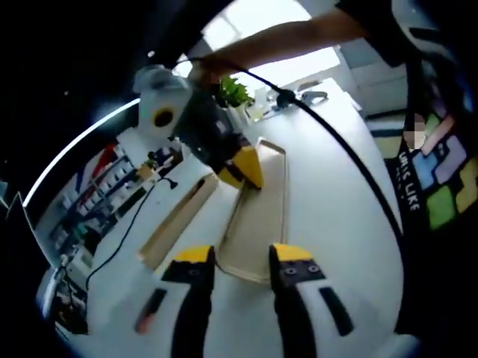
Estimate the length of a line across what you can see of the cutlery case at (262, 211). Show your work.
Physical size ≈ 5.1 cm
Opposite edges: (237, 203), (284, 219)
Size in pixels = √((284 − 237)² + (219 − 203)²) = 50 px
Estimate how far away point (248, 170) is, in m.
0.170
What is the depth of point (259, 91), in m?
1.373
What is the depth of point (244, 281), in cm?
11.4
